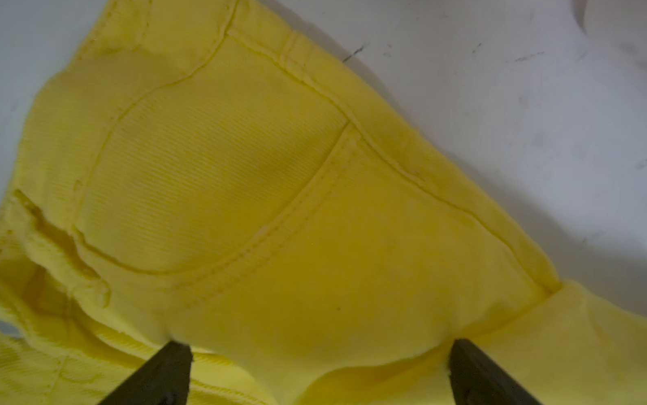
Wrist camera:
Camera distance of the hip pocket @ x=206, y=176, in millimeters? Just the number.
Answer:
96
Is the spot at x=284, y=38 further away from the camera than the spot at x=537, y=209? (Y/N)
Answer:
N
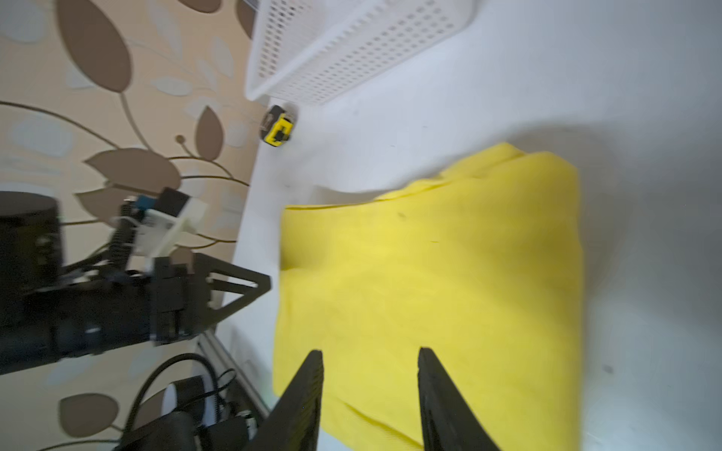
Camera distance of the spot at x=388, y=235, in millimeters? Just the number.
Answer:
258
Is the spot at x=491, y=337 further away from the camera than the white basket @ x=352, y=51? (Y/N)
Answer:
N
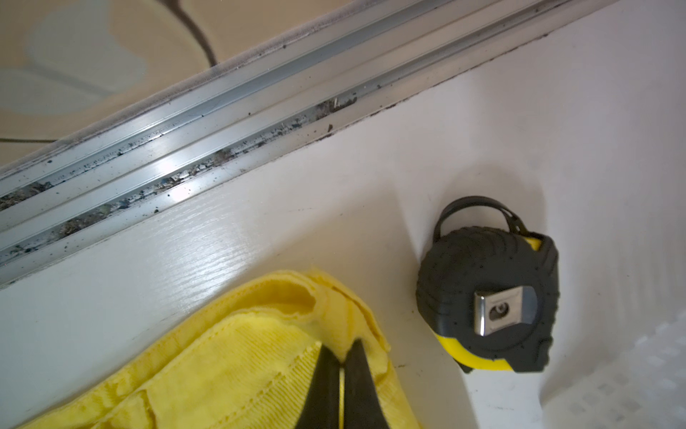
Camera distance of the spot at x=249, y=131, in millimeters? Just the number.
Answer:
150
Is the spot at x=547, y=44 further away from the camera than the black-and-yellow tape measure @ x=488, y=296? (Y/N)
Answer:
Y
